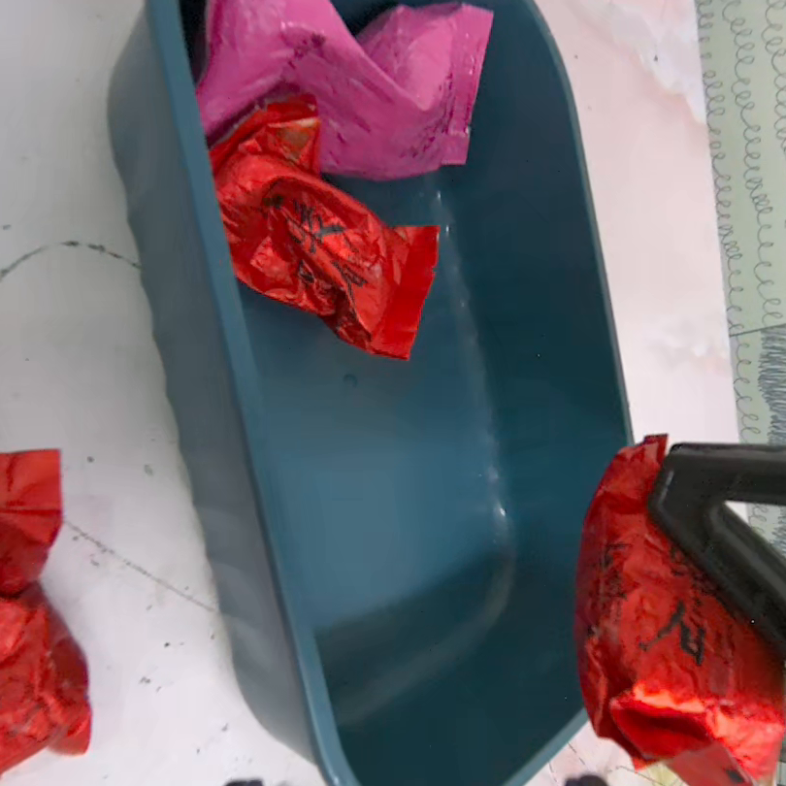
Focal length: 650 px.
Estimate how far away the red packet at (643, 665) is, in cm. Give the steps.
Real size ≈ 4.0 cm
Edge pixels: (584, 697), (736, 617)
Size in pixels = √((736 − 584)² + (697 − 617)²) = 172 px
Distance = focal length × real size / size in pixels = 650 × 4.0 / 172 = 15.1 cm
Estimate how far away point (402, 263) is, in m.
0.227
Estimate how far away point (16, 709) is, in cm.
13.9
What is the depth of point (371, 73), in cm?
18.4
